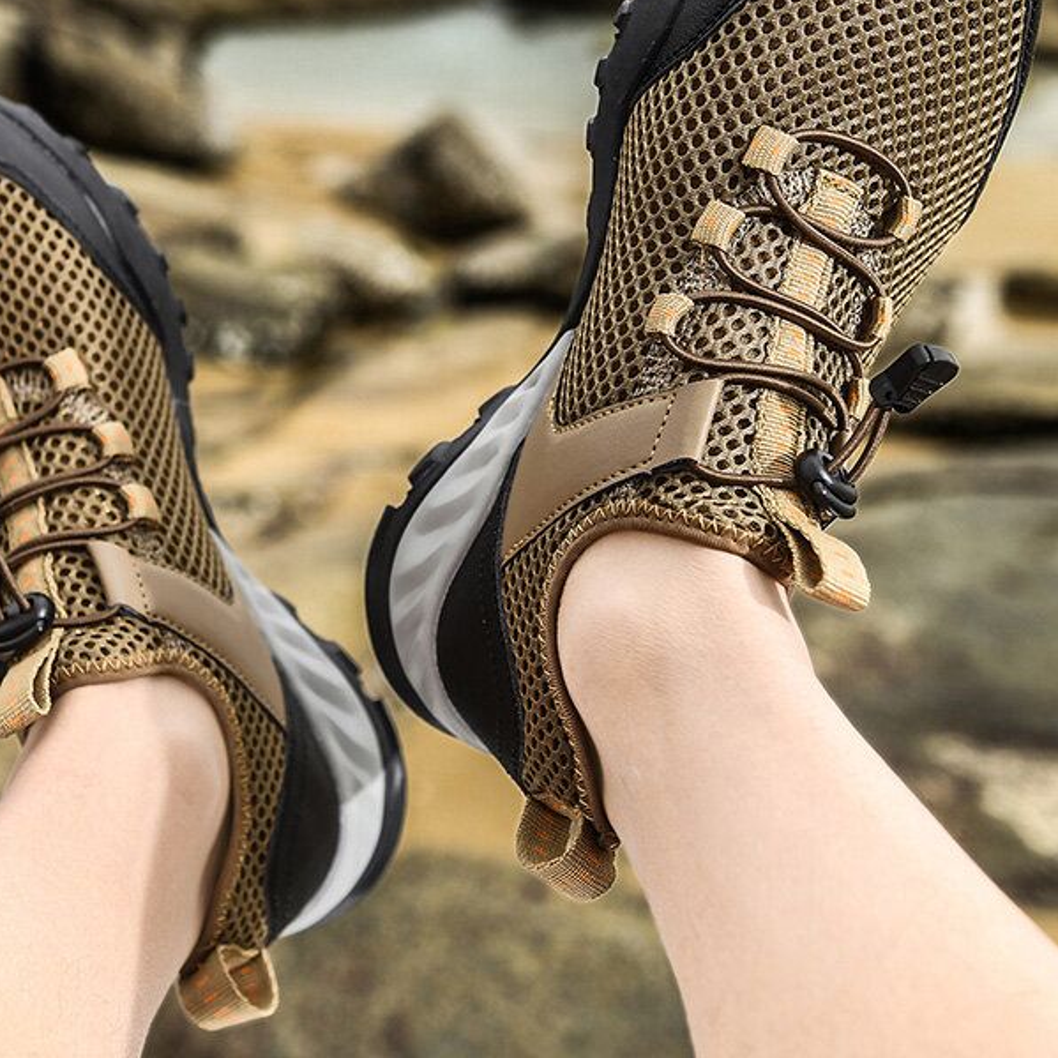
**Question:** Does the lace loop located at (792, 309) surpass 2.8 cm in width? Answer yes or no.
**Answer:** yes

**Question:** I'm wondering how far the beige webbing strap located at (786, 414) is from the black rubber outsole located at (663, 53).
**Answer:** roughly 10.6 cm

